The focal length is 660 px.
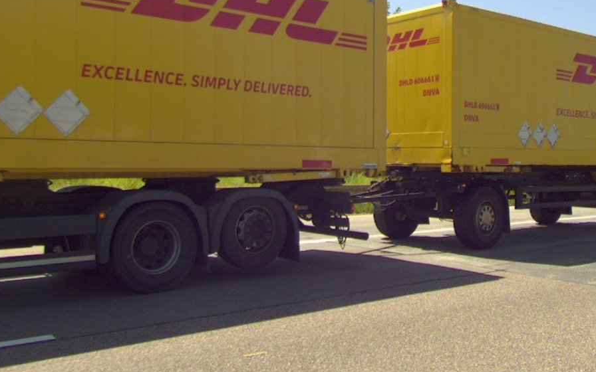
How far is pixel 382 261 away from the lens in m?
9.74

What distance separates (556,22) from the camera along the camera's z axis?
1229cm

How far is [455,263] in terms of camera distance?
9.40 metres

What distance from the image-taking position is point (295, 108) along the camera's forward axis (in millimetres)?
8617

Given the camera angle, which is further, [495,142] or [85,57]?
[495,142]

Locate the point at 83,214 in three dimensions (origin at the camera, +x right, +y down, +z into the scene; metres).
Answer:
(-2.44, 0.31, 7.78)

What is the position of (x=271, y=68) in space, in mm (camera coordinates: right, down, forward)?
(-337, -1433, 8363)

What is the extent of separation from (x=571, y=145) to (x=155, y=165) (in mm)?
8513

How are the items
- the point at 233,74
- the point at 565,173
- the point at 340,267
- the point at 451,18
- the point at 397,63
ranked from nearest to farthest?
the point at 233,74 → the point at 340,267 → the point at 451,18 → the point at 397,63 → the point at 565,173

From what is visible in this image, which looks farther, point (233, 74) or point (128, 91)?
point (233, 74)

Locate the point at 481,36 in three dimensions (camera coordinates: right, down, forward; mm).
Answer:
(3083, -2412, 10807)

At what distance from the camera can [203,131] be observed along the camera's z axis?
309 inches

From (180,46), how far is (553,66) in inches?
298

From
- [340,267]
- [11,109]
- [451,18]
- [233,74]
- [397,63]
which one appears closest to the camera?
[11,109]

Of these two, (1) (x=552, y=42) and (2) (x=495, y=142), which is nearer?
(2) (x=495, y=142)

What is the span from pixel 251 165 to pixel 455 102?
3989 mm

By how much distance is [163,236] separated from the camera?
7931 mm

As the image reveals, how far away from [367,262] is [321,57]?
293cm

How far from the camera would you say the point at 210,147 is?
26.0ft

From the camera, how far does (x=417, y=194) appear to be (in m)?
11.0

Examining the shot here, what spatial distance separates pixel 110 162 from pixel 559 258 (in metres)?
6.73

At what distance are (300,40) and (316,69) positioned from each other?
0.45 meters

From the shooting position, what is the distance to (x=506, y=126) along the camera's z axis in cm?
1128
